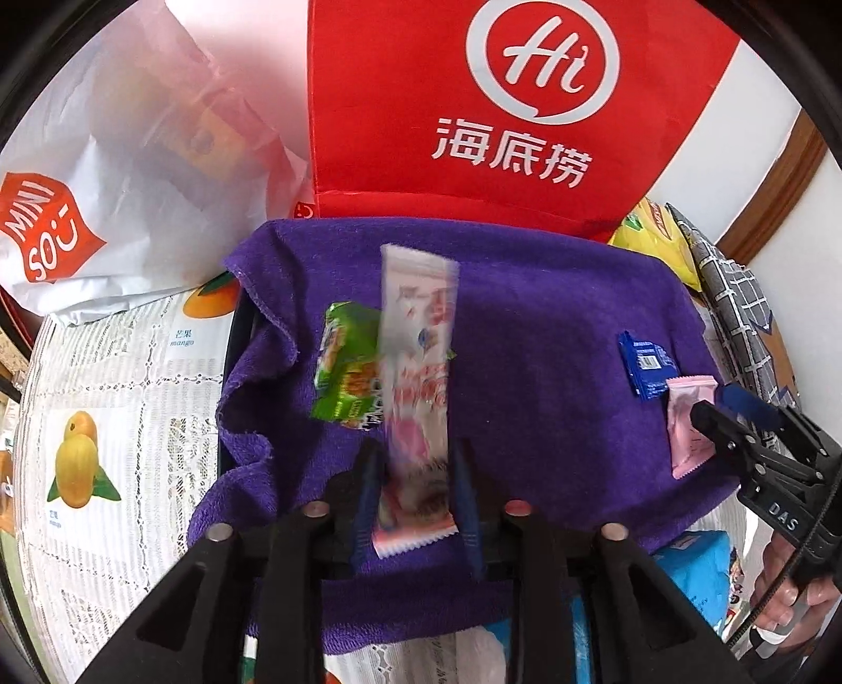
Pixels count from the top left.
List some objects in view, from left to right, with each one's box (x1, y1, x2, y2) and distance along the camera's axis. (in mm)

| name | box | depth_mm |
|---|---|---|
| purple towel | [189, 218, 736, 653] | 179 |
| yellow chip bag | [608, 198, 701, 291] | 232 |
| small blue packet | [618, 330, 680, 400] | 183 |

